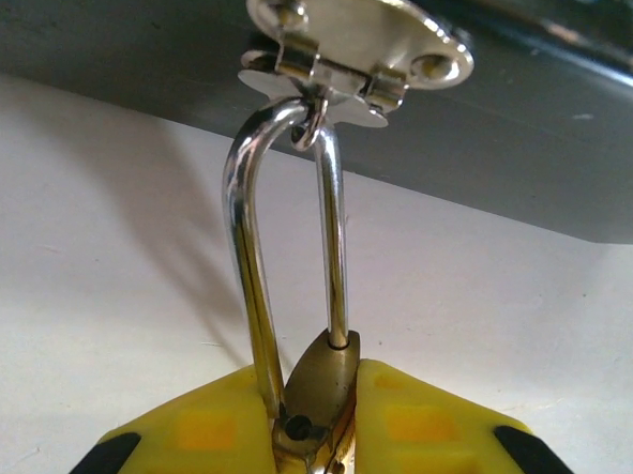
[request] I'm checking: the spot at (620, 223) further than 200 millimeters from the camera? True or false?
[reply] False
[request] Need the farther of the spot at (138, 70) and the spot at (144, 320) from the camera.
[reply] spot at (144, 320)
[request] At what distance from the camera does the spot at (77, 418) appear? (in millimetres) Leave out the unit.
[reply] 115
